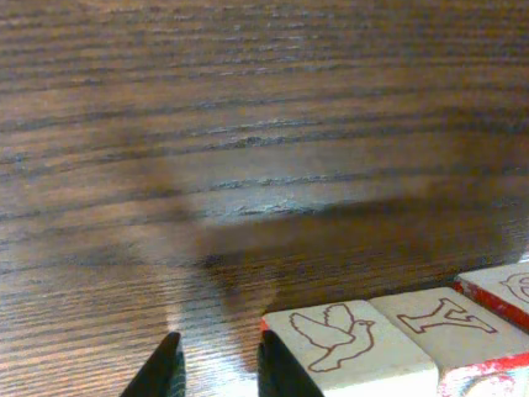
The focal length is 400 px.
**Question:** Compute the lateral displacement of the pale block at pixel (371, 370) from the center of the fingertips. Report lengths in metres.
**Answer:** right 0.031 m

